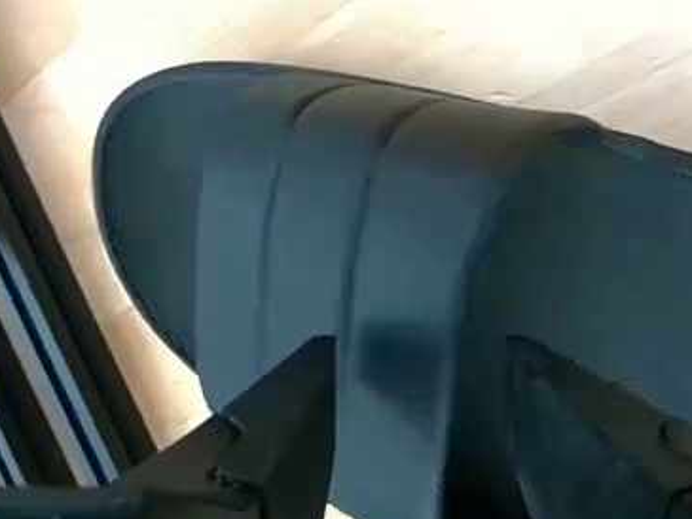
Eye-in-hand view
Between the point at 514,368 and the point at 194,31, the object deeper in the scene is the point at 194,31.
The picture puts the point at 414,394 at a depth of 4.3 inches.
The distance between the lens and the point at 651,459 is 2.4 inches.
The camera's distance to the point at 514,402 comes out to 3.5 inches.
The point at 103,470 is at a depth of 8.7 inches.
